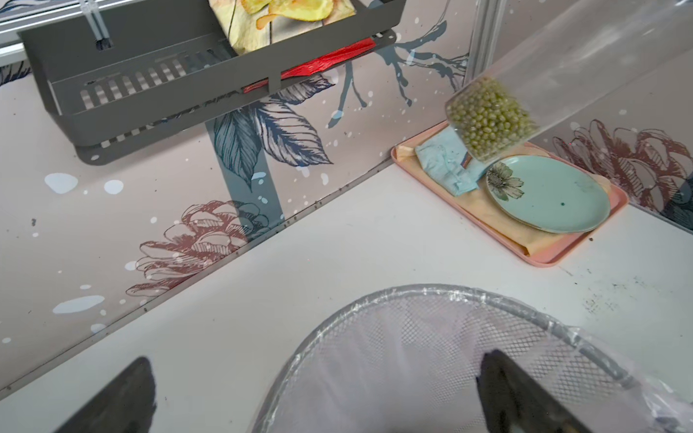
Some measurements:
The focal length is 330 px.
If I'm looking through this camera, how far away is the surface at x=367, y=18? A rough figure will do.
Answer: ~36 centimetres
The surface at x=294, y=166 from the surface at x=599, y=368, distance? A rough figure will do.
Answer: ~52 centimetres
Which sits closer to the camera, the surface at x=373, y=384 or the surface at x=599, y=368, in this frame?
Answer: the surface at x=599, y=368
What distance is the surface at x=232, y=85 from the camera at? A rough figure will do.
Answer: ~31 centimetres
